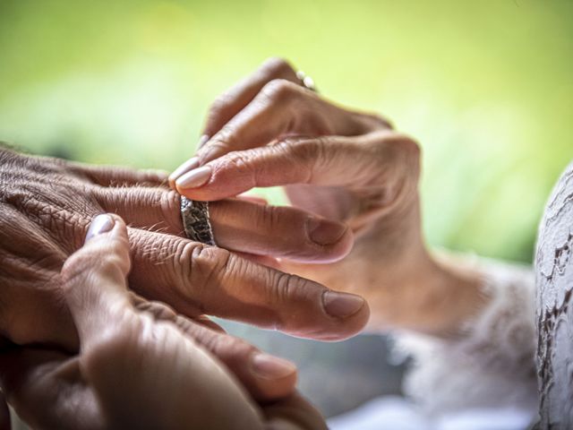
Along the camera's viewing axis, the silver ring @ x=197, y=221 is 279 mm out.
